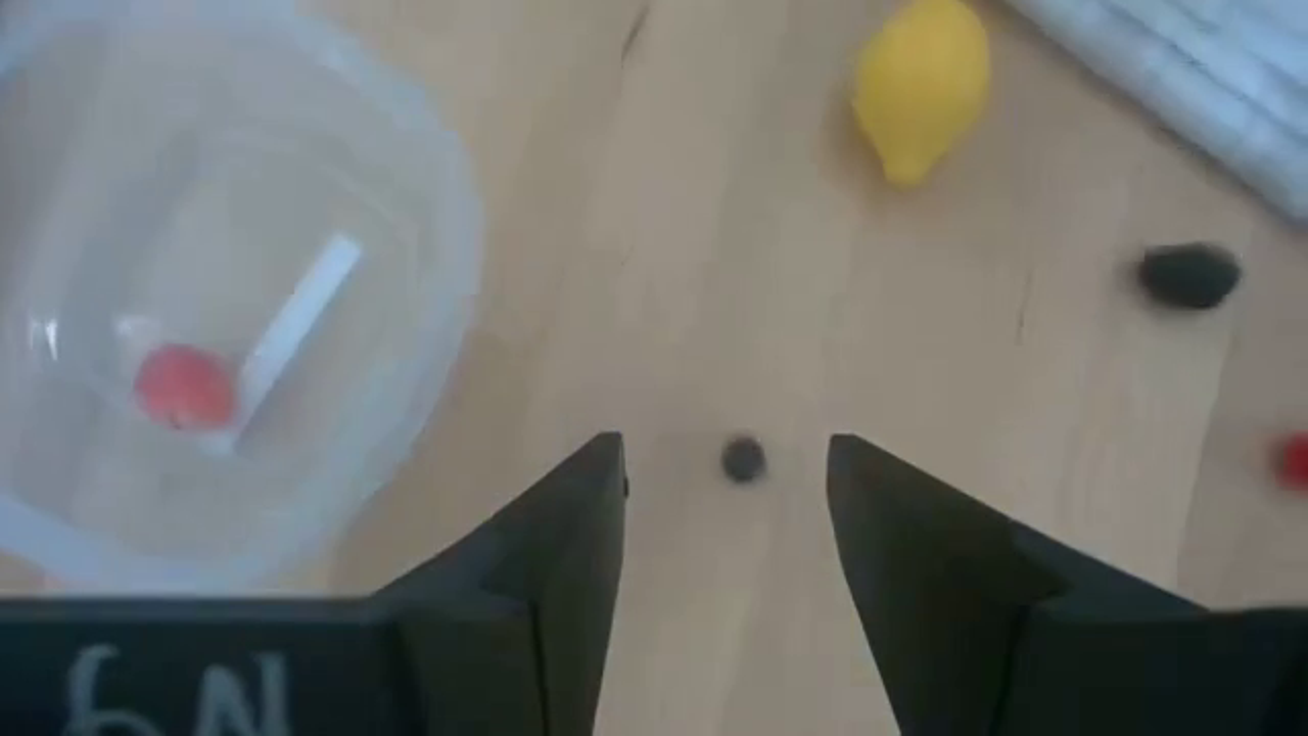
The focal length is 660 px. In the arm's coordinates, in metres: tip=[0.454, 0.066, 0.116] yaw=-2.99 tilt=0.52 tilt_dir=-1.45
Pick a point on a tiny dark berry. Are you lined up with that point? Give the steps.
Tiny dark berry: pixel (744, 461)
Spot straight below the gripper: (676, 478)
Gap right in the image ~ 0.023 m
Gap up in the image ~ 0.007 m
Image right, in the arm's axes = (cos(yaw), sin(yaw)) = (cos(-2.99), sin(-2.99)) = (-0.989, -0.151)
Image up, in the arm's axes = (-sin(yaw), cos(yaw)) = (0.151, -0.989)
Move = gap right * image right + gap up * image up = 0.023 * (-0.989, -0.151) + 0.007 * (0.151, -0.989) = (-0.022, -0.010) m
Goal = tip + move = (0.454, 0.066) + (-0.022, -0.010) = (0.432, 0.056) m
Length of the move = sqrt((-0.022)**2 + (-0.010)**2) = 0.024 m
Lined up (within 0.02 m)? 0.024 >= 0.02, so no
